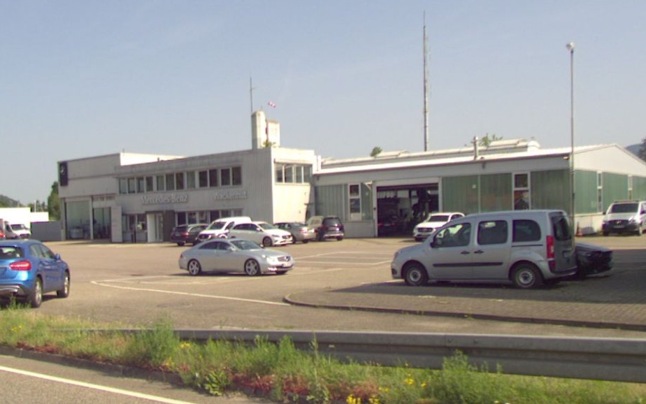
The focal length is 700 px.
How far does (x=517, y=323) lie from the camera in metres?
12.4

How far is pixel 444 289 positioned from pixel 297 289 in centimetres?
401

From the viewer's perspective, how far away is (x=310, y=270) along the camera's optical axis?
29.9 m

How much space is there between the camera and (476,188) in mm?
46757

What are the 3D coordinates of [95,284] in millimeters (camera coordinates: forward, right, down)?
(24346, -8239, 2910)

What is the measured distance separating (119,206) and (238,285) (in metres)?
40.0

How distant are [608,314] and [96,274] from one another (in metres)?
22.9

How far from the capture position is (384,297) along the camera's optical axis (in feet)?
52.4

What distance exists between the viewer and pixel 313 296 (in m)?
16.7

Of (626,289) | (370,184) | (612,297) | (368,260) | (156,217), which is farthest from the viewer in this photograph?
(156,217)

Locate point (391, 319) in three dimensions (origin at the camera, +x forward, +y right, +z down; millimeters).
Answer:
(13282, 1233, 2112)

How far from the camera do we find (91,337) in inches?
338

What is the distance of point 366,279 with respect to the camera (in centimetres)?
2335

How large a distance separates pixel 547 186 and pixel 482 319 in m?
33.7

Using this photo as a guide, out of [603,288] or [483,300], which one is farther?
[603,288]

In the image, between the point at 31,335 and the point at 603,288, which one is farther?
the point at 603,288

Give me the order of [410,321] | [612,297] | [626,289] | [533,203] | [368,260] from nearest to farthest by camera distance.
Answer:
1. [410,321]
2. [612,297]
3. [626,289]
4. [368,260]
5. [533,203]

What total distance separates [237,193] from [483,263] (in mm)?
35724

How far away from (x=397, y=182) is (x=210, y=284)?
2799cm

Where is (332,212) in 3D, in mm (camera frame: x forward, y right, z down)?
(52663, 567, 724)

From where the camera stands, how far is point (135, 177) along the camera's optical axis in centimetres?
5766

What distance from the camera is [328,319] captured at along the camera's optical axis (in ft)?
43.3

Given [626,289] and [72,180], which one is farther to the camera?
[72,180]
